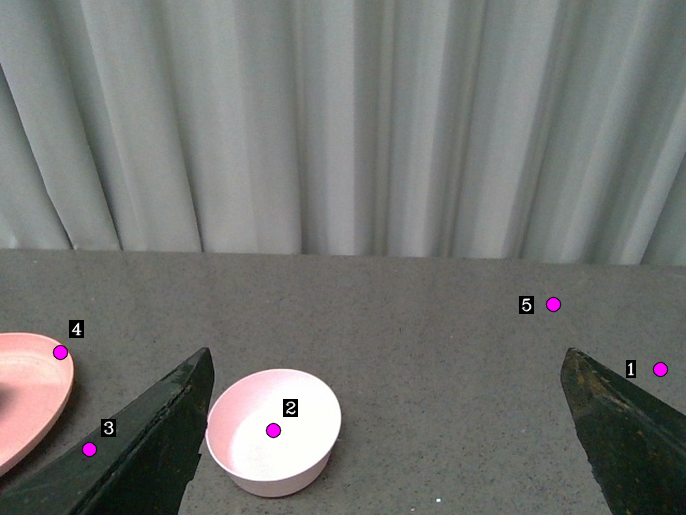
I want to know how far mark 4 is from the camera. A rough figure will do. The depth is 49cm.
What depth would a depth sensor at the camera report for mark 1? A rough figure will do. It's 51cm away.
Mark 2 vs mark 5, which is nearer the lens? It looks like mark 2 is nearer.
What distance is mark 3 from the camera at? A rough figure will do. It's roughly 7cm from the lens.
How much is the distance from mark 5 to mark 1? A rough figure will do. Approximately 15cm.
